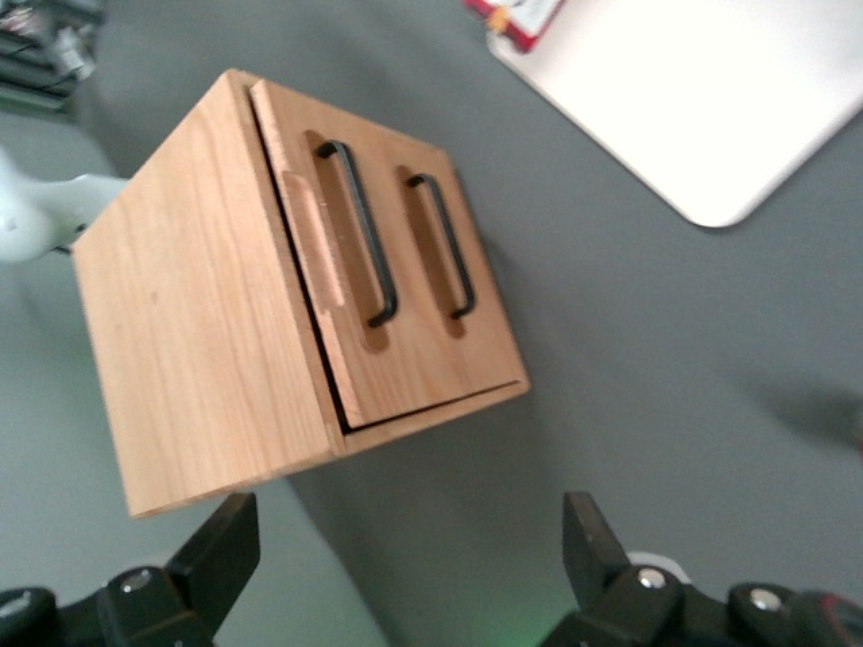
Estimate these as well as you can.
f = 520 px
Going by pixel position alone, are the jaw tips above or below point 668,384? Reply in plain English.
The jaw tips appear below point 668,384 in the 2D image.

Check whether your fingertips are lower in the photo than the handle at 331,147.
Yes.

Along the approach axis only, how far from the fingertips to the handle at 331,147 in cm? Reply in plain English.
The handle at 331,147: 31.6 centimetres.

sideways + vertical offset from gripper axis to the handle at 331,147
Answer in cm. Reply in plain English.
It's 8.4 centimetres left and 16.7 centimetres up.

